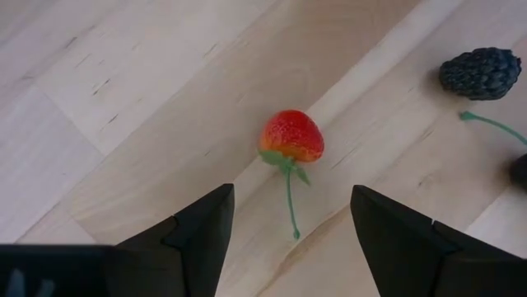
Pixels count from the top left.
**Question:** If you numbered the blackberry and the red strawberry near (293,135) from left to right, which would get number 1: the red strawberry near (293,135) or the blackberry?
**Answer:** The red strawberry

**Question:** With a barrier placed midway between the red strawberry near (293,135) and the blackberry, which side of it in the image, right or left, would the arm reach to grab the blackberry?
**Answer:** Right

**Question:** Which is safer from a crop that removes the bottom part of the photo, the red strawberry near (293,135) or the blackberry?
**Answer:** The blackberry

